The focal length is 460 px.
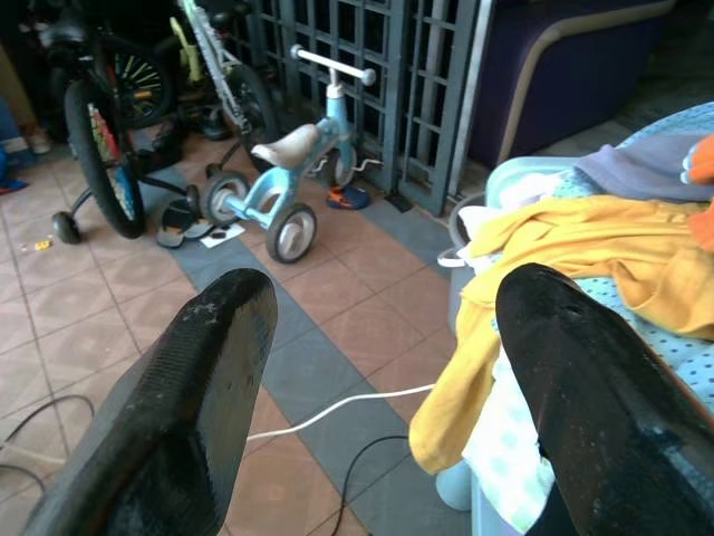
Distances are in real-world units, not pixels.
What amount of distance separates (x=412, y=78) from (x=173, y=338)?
50.70 inches

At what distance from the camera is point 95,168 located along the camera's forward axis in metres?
1.065

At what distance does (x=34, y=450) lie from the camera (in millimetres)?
879

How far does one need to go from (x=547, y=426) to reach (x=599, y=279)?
212mm

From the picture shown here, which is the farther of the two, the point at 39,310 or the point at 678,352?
the point at 39,310

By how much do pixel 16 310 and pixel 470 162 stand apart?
139.2 cm

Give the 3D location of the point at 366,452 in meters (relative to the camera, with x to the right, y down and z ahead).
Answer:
(0.012, 0.361, 0.885)

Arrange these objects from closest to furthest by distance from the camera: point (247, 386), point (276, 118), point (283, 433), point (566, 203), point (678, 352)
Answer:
point (247, 386), point (678, 352), point (566, 203), point (283, 433), point (276, 118)

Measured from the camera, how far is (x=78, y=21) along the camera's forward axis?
119.1 cm

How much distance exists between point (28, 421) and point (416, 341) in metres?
0.836

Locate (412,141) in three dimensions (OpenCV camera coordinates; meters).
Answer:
(0.155, -0.377, 1.346)

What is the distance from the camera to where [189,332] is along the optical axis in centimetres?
6.9

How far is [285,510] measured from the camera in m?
0.822

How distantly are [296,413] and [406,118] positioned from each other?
0.867 meters

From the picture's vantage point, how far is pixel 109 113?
1.264 meters

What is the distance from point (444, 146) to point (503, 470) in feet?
3.448

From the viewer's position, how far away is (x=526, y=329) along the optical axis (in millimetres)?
89

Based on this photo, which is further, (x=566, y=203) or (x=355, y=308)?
(x=355, y=308)

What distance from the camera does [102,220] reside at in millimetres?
1371

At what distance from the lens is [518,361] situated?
93 millimetres

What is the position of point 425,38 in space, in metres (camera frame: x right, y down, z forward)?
(0.172, -0.601, 1.180)

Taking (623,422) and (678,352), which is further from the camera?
(678,352)

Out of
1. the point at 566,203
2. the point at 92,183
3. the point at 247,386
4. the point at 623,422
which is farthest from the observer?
the point at 92,183
